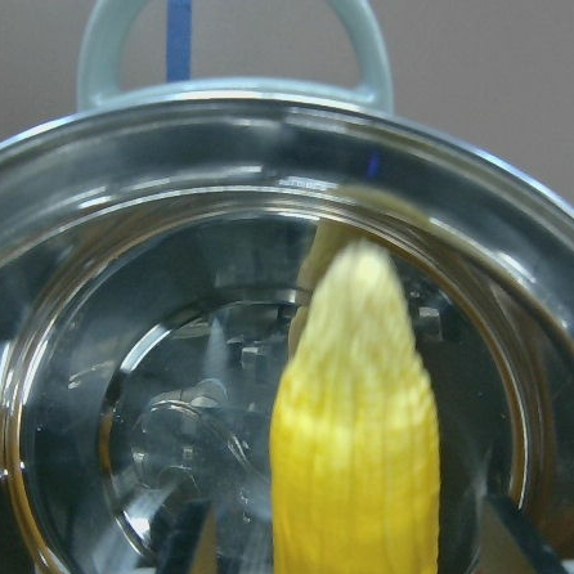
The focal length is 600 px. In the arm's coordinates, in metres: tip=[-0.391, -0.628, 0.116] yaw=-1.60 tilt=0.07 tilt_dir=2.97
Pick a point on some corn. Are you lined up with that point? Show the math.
Corn: at (353, 440)
Spot straight below the gripper: (343, 513)
Gap right in the picture: about 0.002 m
Gap up in the picture: about 0.022 m
Picture right, in the arm's axes = (cos(yaw), sin(yaw)) = (cos(-1.60), sin(-1.60)) = (-0.029, -1.000)
Picture up, in the arm's axes = (-sin(yaw), cos(yaw)) = (1.000, -0.029)
Move = gap right * picture right + gap up * picture up = 0.002 * (-0.029, -1.000) + 0.022 * (1.000, -0.029) = (0.022, -0.003) m
Target = tip + move = (-0.391, -0.628) + (0.022, -0.003) = (-0.369, -0.631) m
Distance to move = sqrt(0.022^2 + (-0.003)^2) = 0.022 m
Lined up (within 0.02 m)? 0.022 >= 0.02, so no
